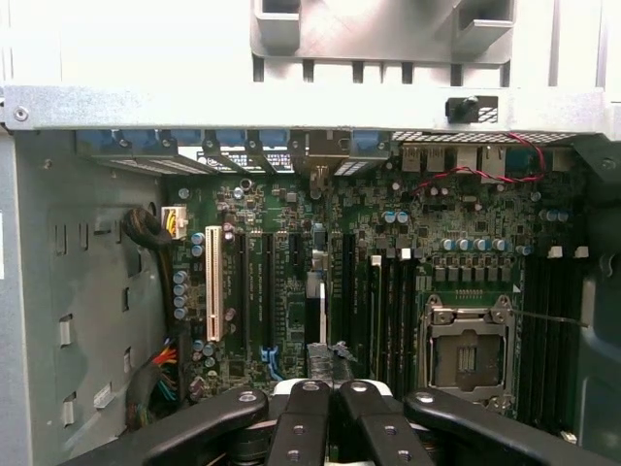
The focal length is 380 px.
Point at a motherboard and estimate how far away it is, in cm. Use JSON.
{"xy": [393, 269], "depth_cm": 29.4}
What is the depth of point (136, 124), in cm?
14.2
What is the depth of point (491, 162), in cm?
26.4
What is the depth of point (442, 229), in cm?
29.6
